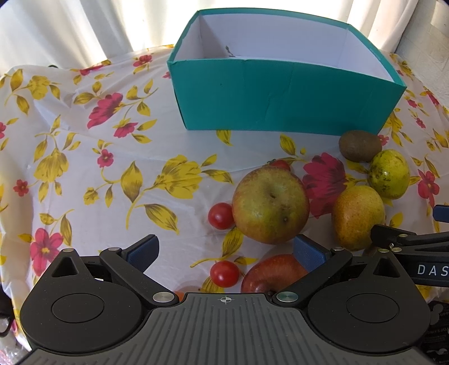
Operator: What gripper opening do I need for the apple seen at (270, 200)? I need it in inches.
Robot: 2.6 inches
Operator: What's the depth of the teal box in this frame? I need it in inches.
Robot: 7.1 inches
